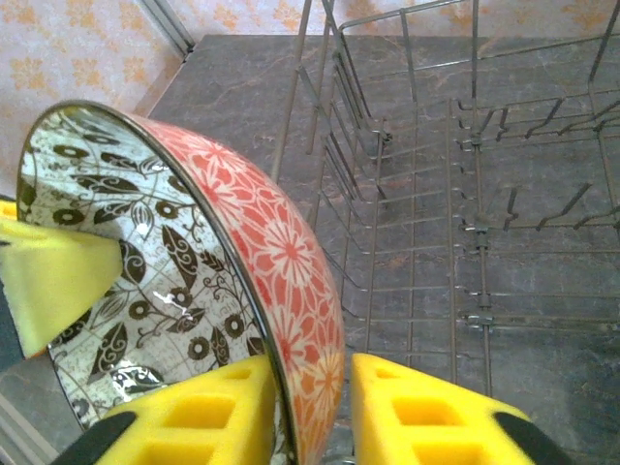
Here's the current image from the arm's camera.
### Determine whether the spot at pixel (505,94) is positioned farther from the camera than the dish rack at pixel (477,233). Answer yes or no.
yes

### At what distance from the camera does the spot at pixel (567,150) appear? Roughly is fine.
399mm

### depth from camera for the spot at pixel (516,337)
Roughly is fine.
340mm

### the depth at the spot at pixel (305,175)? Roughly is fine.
509mm

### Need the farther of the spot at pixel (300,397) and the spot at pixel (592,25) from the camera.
the spot at pixel (592,25)

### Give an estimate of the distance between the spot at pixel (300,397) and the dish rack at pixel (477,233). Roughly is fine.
363mm

